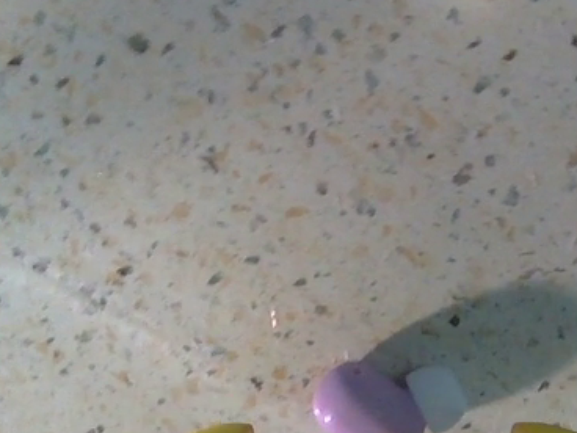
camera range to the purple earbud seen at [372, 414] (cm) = 10.9
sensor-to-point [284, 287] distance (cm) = 11.7
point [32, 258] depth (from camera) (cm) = 12.5
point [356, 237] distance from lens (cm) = 11.3
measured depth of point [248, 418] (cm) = 12.3
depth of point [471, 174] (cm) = 10.8
